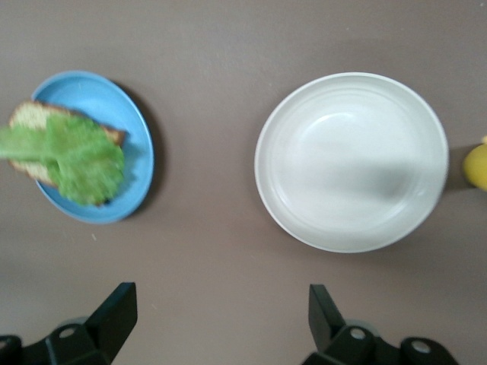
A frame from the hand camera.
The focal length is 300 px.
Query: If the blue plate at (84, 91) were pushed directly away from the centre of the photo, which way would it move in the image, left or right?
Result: left
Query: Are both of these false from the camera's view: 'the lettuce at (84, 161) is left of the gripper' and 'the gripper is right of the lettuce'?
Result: no
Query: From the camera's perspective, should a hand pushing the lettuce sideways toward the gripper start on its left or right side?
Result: left
